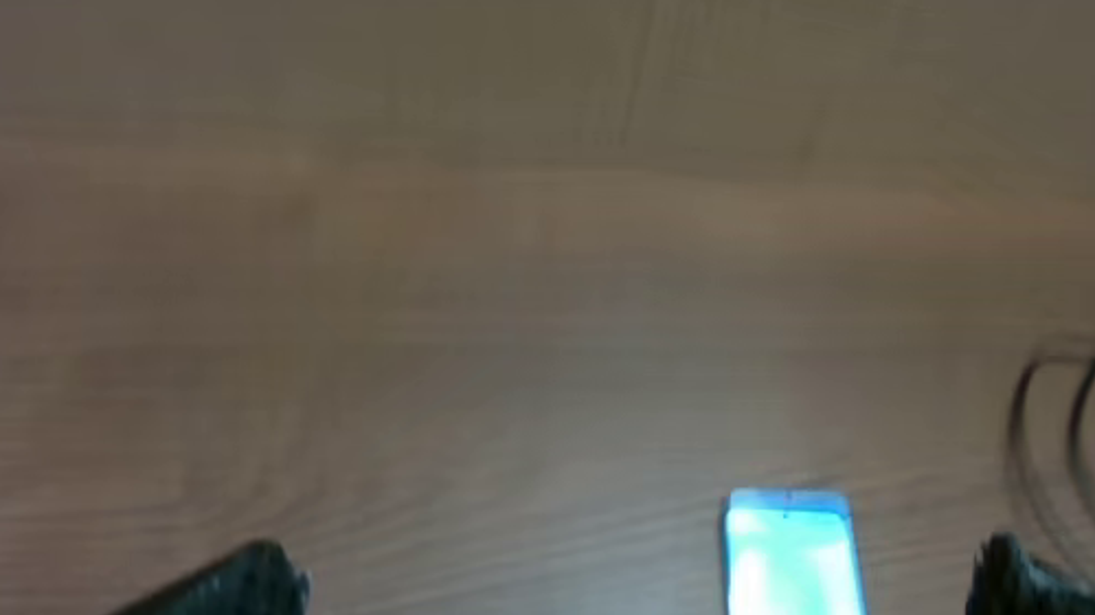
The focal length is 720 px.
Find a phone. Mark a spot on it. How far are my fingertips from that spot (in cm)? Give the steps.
Where the fingertips would meet: pixel (637, 583), depth ≈ 9.5 cm
Phone: pixel (797, 611), depth ≈ 38.2 cm
Ahead = object depth - fingertip depth = 38.2 - 9.5 = 28.7 cm
Right of the fingertips ≈ 8.3 cm
Down from the fingertips ≈ 11.7 cm
Total distance = √(ahead² + right² + down²) = √(28.7² + 8.3² + 11.7²) = 32.1 cm
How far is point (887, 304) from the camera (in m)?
0.523
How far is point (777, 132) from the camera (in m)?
0.548
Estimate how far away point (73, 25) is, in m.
0.430
